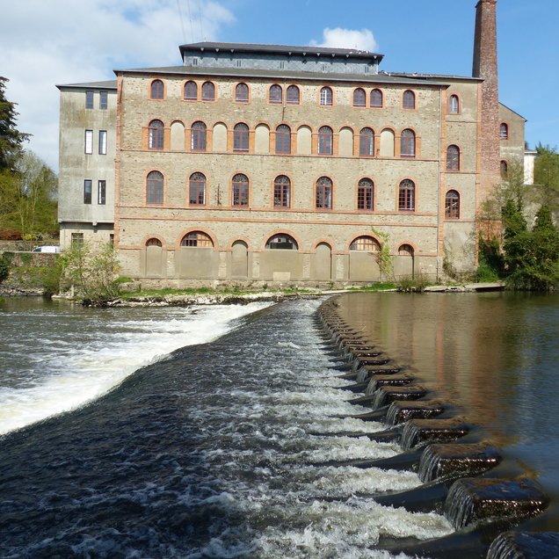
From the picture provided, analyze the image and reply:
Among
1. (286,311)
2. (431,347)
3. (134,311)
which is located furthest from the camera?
(134,311)

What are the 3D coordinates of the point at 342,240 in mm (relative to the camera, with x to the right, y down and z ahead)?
(3829, -2383, 31891)

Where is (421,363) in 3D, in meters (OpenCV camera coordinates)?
(2.49, 1.47, 9.20)

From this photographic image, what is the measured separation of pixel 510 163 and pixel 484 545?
3689 cm

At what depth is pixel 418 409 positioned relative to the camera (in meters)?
5.89

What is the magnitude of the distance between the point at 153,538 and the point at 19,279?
3443 centimetres

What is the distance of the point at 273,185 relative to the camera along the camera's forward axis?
3172 centimetres

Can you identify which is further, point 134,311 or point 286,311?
point 134,311

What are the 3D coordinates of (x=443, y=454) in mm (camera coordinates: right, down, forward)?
(1380, 1476, 4406)

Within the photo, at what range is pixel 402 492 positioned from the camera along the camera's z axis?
4.16 metres

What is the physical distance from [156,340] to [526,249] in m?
24.7

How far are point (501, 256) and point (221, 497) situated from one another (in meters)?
33.0

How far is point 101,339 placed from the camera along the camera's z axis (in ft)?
48.0

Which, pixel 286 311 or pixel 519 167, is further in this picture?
pixel 519 167

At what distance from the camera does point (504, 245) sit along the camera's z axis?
32844mm

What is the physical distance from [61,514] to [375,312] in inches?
596

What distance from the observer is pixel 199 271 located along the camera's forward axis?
3130 centimetres

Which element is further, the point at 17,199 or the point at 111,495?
the point at 17,199

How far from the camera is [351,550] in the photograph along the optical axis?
343 cm

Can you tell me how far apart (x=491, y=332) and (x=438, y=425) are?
8.77 metres

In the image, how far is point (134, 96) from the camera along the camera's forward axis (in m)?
30.8

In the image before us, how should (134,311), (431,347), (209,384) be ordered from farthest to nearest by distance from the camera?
(134,311), (431,347), (209,384)

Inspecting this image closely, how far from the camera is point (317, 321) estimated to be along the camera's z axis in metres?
16.3
